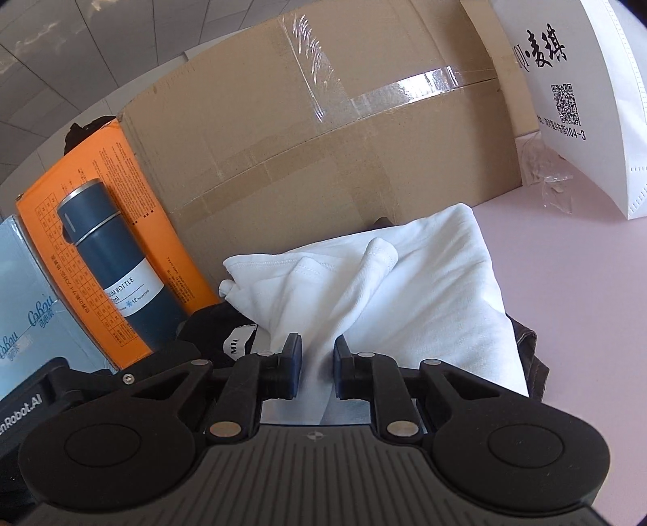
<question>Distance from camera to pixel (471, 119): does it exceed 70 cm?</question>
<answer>No</answer>
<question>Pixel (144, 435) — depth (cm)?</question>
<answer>I'd say 4.9 cm.</answer>
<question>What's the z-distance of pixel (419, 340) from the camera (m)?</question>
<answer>0.123 m, roughly.</answer>
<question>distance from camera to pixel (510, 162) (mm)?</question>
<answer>About 292 mm.</answer>
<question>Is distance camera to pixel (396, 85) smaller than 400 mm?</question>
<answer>Yes</answer>
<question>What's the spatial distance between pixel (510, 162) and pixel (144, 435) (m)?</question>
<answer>I'd say 0.403 m.</answer>
